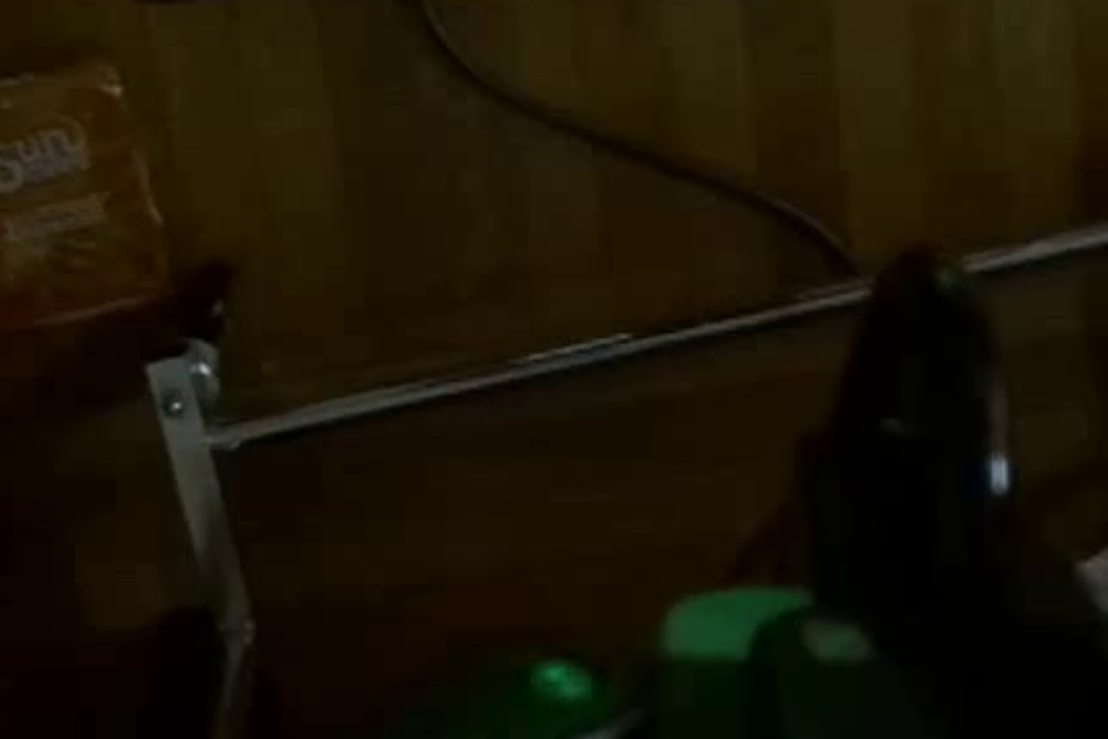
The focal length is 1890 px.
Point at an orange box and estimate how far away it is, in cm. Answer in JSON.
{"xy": [42, 205], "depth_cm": 117.5}
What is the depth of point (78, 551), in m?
1.246
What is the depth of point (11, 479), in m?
1.229
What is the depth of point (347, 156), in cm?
119.5
